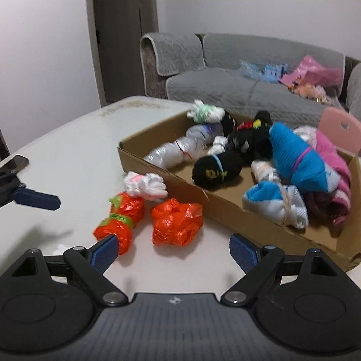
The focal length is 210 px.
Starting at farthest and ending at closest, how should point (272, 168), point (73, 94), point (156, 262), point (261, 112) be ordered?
point (73, 94) → point (261, 112) → point (272, 168) → point (156, 262)

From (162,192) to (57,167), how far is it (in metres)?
0.253

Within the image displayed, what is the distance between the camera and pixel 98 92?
4.866 feet

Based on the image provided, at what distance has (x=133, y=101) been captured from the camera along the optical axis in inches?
25.01

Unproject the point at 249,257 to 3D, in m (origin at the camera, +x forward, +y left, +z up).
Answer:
(0.101, -0.037, -0.041)

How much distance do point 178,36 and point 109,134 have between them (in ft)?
4.194

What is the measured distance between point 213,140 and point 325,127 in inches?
27.62

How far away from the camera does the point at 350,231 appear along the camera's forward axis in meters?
0.173

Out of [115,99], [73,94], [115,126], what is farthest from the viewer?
[115,99]

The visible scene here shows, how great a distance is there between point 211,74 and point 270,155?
132.0 cm

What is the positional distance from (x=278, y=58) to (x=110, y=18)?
1.841m

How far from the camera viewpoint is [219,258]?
0.632ft

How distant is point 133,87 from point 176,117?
209.8 centimetres

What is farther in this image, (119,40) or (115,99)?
(115,99)

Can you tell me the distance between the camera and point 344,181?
19.3cm

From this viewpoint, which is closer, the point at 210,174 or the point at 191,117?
the point at 210,174

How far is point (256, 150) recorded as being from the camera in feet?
0.889

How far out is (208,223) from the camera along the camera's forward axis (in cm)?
22.7

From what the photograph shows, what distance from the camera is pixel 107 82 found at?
230.5 centimetres

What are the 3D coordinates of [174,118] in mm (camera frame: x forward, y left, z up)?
(352, 10, 109)

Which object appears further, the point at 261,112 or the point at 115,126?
the point at 115,126

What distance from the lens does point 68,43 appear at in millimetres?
1086

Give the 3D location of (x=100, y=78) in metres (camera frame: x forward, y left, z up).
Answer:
(1.438, 0.636, 0.834)
